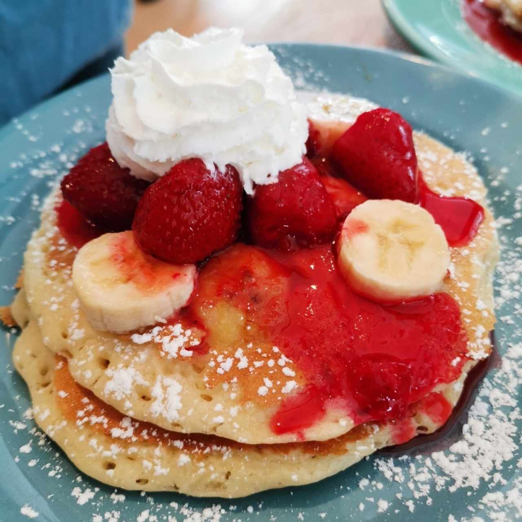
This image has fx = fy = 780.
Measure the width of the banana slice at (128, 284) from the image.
1.3 in.
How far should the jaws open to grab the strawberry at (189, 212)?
1.3 in.
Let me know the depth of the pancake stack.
8.5 in.
